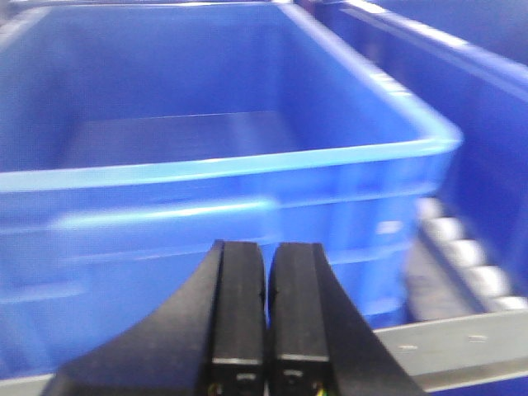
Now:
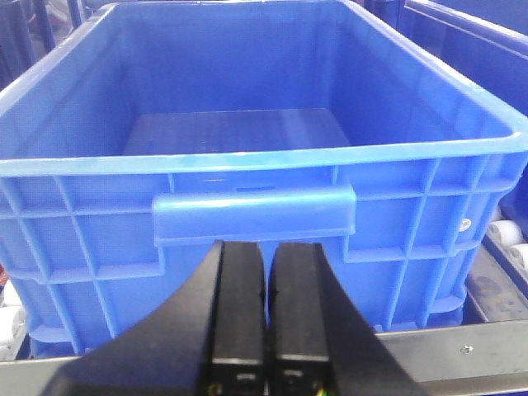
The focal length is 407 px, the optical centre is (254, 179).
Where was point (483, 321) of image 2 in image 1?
[416, 320]
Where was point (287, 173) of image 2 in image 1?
[202, 184]
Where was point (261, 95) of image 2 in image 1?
[207, 99]
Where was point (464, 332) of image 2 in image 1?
[399, 332]
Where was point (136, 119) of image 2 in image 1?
[76, 127]
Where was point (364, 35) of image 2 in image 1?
[302, 39]
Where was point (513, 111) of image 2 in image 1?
[432, 113]
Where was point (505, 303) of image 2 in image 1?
[440, 301]
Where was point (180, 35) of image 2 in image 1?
[118, 40]
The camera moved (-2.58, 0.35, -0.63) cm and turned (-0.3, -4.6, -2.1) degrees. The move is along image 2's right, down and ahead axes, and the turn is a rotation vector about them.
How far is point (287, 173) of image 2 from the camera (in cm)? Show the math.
In image 1: (202, 184)
Lens distortion: small
Corrected for the turn = (202, 184) rotated by (0.3, 4.6, 2.1) degrees = (235, 181)
Shift in x = 235 - 287 = -52 px
Pixels from centre = 235 - 254 = -19 px
Depth = (focal length × move right - pixels from centre × move ahead) / shift = (407 × (-2.58) - (-19) × (-0.63)) / (-52) = (-1050.06 - 11.97) / (-52) = -1062.03 / (-52) = 20.4 cm
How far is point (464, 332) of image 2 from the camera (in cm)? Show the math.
In image 1: (399, 332)
Lens distortion: small
Corrected for the turn = (399, 332) rotated by (0.3, 4.6, 2.1) degrees = (431, 340)
Shift in x = 431 - 464 = -33 px
Pixels from centre = 431 - 254 = 177 px
Depth = (focal length × move right - pixels from centre × move ahead) / shift = (407 × (-2.58) - 177 × (-0.63)) / (-33) = (-1050.06 - (-111.51)) / (-33) = -938.55 / (-33) = 28.4 cm
